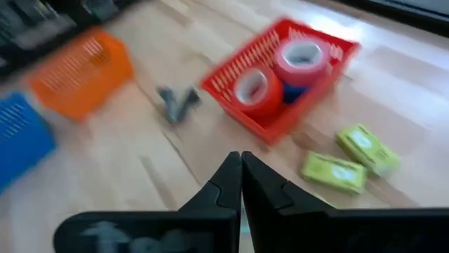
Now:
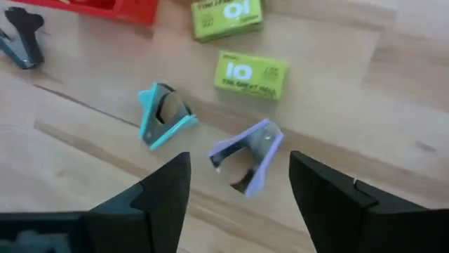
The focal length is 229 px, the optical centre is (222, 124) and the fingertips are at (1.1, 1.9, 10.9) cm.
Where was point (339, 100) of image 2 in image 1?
out of view
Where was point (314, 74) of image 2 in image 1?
out of view
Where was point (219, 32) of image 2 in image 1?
[322, 181]
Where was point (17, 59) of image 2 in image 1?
[169, 114]
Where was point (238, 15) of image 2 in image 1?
[344, 178]
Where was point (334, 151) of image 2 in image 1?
out of view
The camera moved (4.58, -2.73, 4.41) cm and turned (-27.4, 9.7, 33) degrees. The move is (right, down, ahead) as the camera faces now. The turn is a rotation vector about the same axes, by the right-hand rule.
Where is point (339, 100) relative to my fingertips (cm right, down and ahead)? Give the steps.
In image 1: out of view, so can't triangulate
Depth ≈ 16.5 cm
Right of the camera = (x - centre x) * depth / focal length = (339 - 222) * 16.5 / 229 = 8.4 cm
Down from the camera = (y - centre y) * depth / focal length = (100 - 124) * 16.5 / 229 = -1.7 cm
From the fingertips = (right, down, depth) - fingertips = (8.4, -1.7, 16.5) - (1.1, 1.9, 10.9) = (7.3, -3.6, 5.6) cm
Between the fingers? no
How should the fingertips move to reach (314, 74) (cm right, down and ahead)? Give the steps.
In image 1: out of view, so can't triangulate
Depth ≈ 16.9 cm
Right of the camera = (x - centre x) * depth / focal length = (314 - 222) * 16.9 / 229 = 6.8 cm
Down from the camera = (y - centre y) * depth / focal length = (74 - 124) * 16.9 / 229 = -3.7 cm
From the fingertips = (right, down, depth) - fingertips = (6.8, -3.7, 16.9) - (1.1, 1.9, 10.9) = (5.7, -5.6, 6.0) cm
Between the fingers? no
